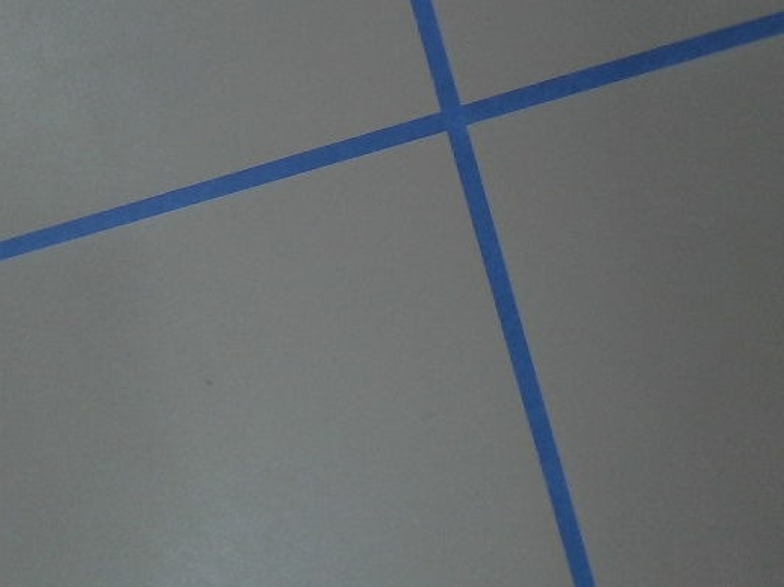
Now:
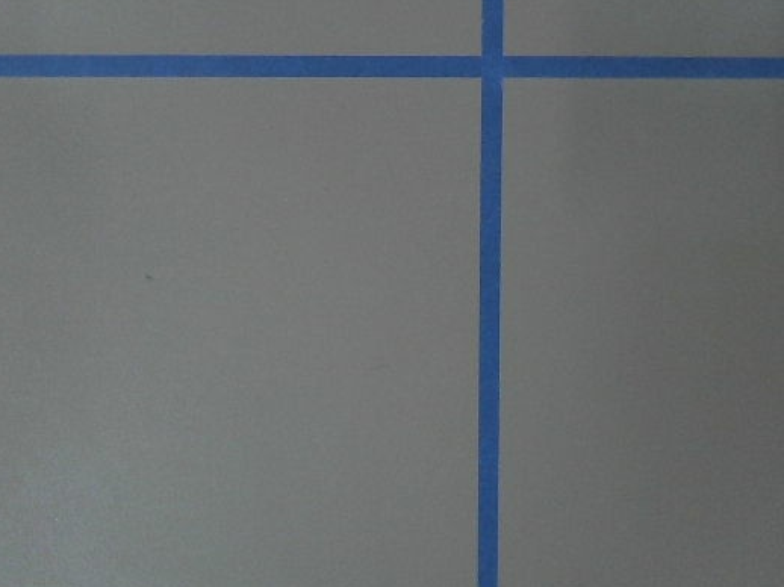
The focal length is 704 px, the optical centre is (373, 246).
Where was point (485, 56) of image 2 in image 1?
[444, 111]
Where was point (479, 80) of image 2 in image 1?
[445, 134]
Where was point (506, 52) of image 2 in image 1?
[462, 101]
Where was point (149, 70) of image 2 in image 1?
[163, 207]
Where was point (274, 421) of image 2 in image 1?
[347, 486]
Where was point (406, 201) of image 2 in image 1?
[410, 261]
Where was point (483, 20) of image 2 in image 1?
[434, 79]
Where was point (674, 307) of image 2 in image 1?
[697, 295]
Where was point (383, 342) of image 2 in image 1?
[424, 393]
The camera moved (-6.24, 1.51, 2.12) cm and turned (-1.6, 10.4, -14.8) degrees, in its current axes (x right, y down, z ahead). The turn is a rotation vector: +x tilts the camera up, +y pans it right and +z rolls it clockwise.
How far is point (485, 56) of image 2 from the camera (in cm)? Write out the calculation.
In image 1: (444, 111)
Lens distortion: small
With the camera's turn undone = (444, 111) rotated by (1.6, -10.4, 14.8) degrees = (352, 98)
Shift in x = 352 − 485 = -133 px
Pixels from centre = 352 − 373 = -21 px
Depth = (focal length × move right − pixels from centre × move ahead) / shift = (704 × (-6.24) − (-21) × 2.12) / (-133) = (-4392.96 − (-44.52)) / (-133) = -4348.44 / (-133) = 32.7 cm
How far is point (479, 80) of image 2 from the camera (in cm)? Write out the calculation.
In image 1: (445, 134)
Lens distortion: small
With the camera's turn undone = (445, 134) rotated by (1.6, -10.4, 14.8) degrees = (347, 120)
Shift in x = 347 − 479 = -132 px
Pixels from centre = 347 − 373 = -26 px
Depth = (focal length × move right − pixels from centre × move ahead) / shift = (704 × (-6.24) − (-26) × 2.12) / (-132) = (-4392.96 − (-55.12)) / (-132) = -4337.84 / (-132) = 32.9 cm
